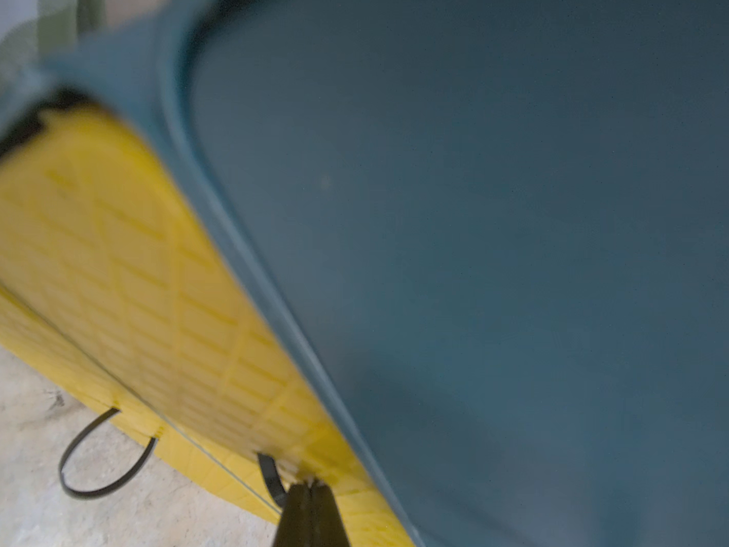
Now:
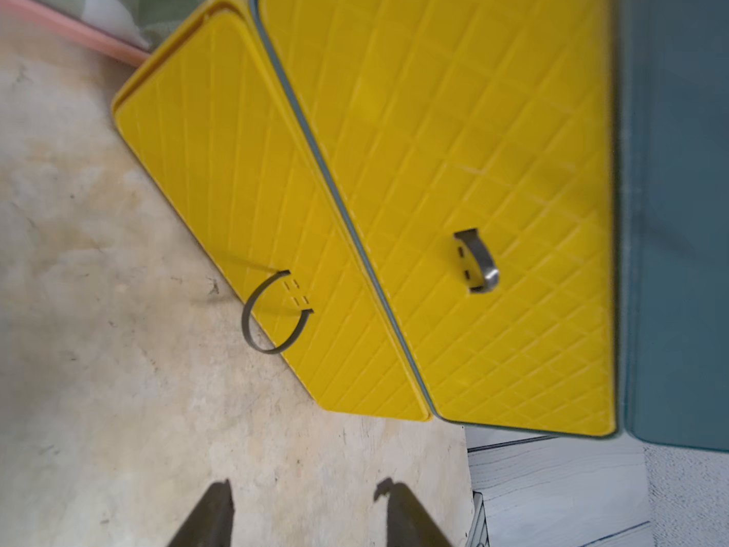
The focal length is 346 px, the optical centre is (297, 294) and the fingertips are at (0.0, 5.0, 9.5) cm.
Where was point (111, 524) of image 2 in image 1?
out of view
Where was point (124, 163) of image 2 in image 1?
out of view
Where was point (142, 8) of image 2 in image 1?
out of view
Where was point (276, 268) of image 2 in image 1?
[108, 404]
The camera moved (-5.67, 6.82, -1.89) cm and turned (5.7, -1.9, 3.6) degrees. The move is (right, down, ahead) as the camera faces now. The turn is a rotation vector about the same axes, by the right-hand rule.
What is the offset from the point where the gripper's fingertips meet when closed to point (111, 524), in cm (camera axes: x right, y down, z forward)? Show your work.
Same point in image 1: out of view, so can't triangulate
Estimated depth ~ 12.3 cm
Right of the camera ~ -6.7 cm
Down from the camera ~ 7.7 cm
From the fingertips = (right, down, depth) - fingertips = (-6.7, 7.7, 12.3) - (0.0, 5.0, 9.5) = (-6.7, 2.7, 2.8) cm
Would closing now pinch that exact spot? no
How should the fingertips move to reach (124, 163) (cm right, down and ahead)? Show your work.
Same point in image 1: out of view, so can't triangulate
Estimated depth ~ 13.8 cm
Right of the camera ~ -6.9 cm
Down from the camera ~ -4.9 cm
From the fingertips = (right, down, depth) - fingertips = (-6.9, -4.9, 13.8) - (0.0, 5.0, 9.5) = (-6.9, -9.9, 4.3) cm
Would closing now pinch that exact spot? no
